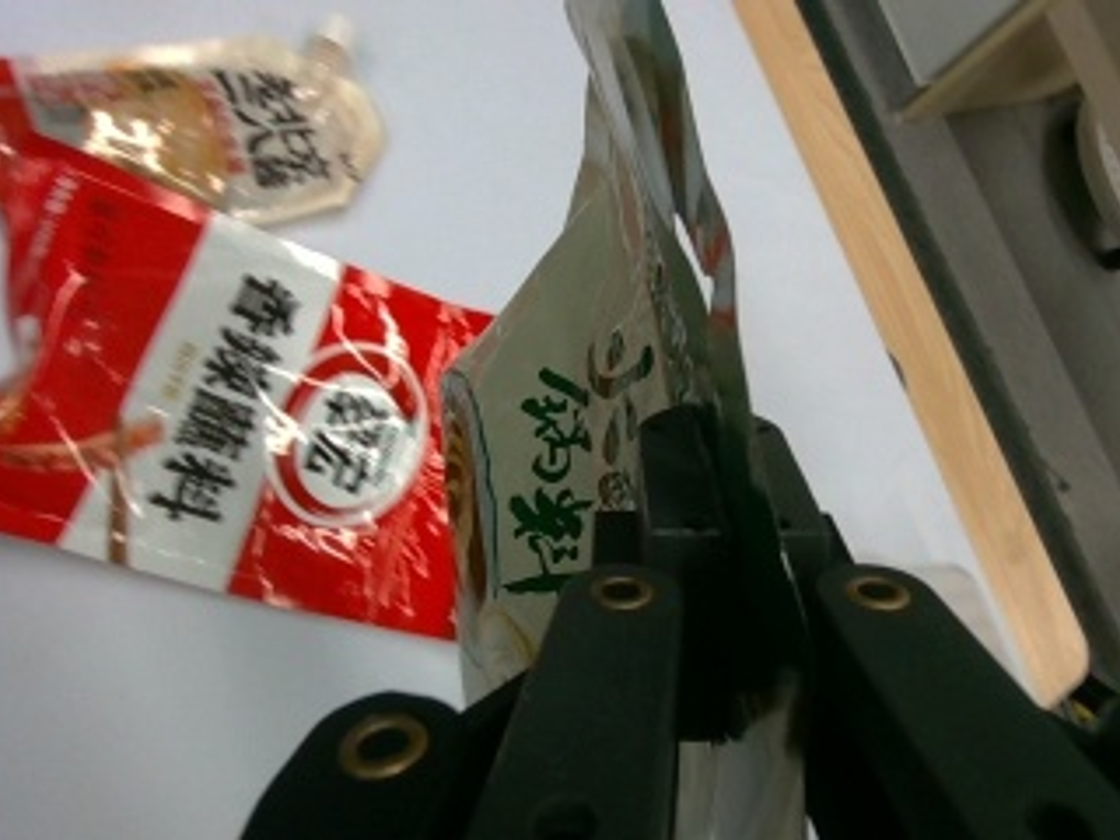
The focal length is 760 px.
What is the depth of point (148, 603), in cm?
29.0
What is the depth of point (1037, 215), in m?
1.66
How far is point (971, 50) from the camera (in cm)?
140.1
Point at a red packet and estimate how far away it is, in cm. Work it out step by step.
Pixel: (201, 446)
Edges: (163, 576), (259, 233)
Apparent size = √((259 - 163)² + (576 - 233)²) = 356 px
True size ≈ 15.2 cm
Depth = focal length × true size / apparent size = 760 × 15.2 / 356 = 32.4 cm
